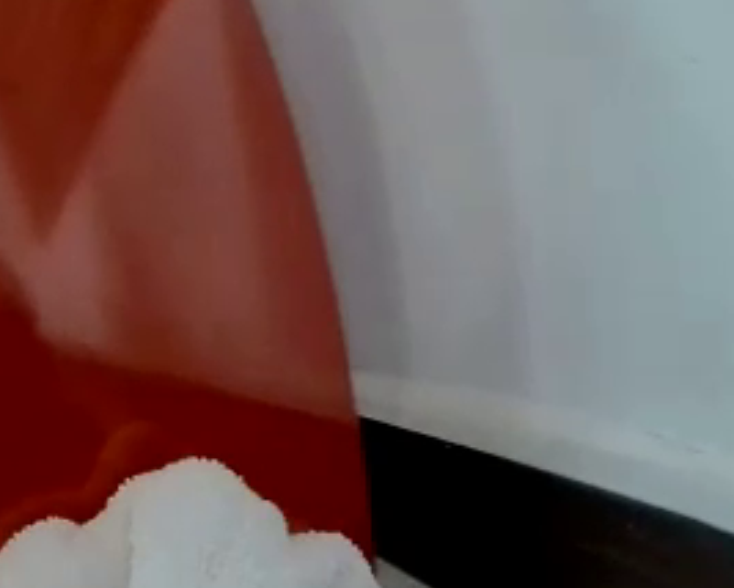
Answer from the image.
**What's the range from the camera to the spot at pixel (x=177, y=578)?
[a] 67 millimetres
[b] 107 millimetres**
a

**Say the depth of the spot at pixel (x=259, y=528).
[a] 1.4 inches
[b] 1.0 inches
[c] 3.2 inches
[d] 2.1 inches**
c

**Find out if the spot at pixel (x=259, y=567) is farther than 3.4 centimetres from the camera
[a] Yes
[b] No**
a

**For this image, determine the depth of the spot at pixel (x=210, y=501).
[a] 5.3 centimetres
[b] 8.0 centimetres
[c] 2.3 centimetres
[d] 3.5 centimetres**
b

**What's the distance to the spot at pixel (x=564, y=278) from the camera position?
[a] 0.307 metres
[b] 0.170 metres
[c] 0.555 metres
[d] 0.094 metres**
b

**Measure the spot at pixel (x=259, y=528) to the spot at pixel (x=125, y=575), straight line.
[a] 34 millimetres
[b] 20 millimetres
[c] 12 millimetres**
a

